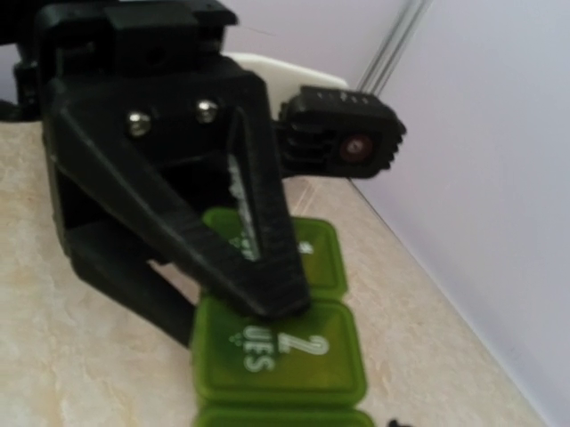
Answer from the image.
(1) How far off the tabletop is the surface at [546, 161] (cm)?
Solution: 23.2 cm
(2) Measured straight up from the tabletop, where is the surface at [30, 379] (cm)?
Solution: 0.0 cm
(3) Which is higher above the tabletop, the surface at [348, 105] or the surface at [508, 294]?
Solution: the surface at [348, 105]
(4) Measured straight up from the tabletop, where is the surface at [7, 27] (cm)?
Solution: 22.5 cm
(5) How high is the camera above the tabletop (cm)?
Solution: 29.7 cm
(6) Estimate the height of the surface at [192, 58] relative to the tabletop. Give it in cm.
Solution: 25.8 cm
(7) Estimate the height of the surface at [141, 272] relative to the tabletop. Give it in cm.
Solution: 19.6 cm
